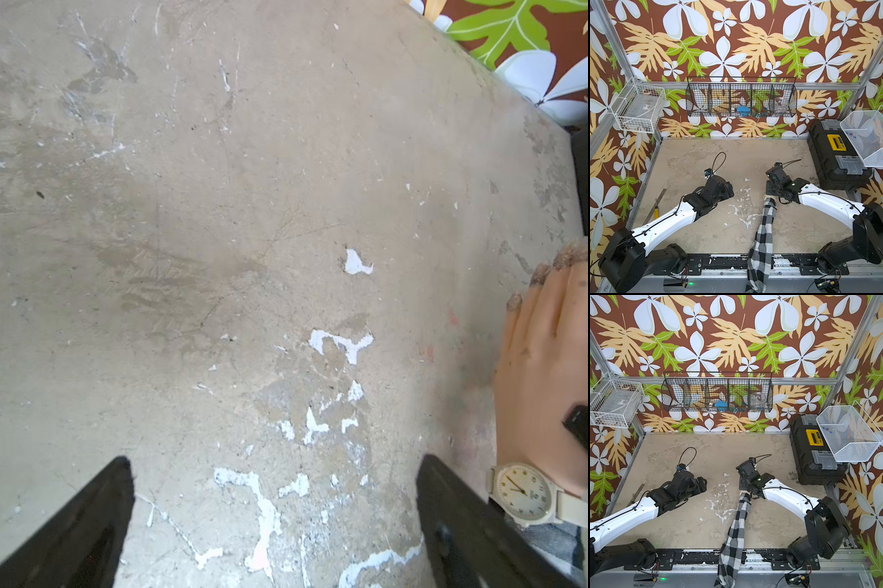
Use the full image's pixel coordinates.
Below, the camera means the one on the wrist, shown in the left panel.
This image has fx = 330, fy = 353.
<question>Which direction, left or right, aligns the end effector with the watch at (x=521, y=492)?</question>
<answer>right</answer>
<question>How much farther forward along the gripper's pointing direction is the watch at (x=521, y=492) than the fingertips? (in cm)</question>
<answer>6.9</answer>
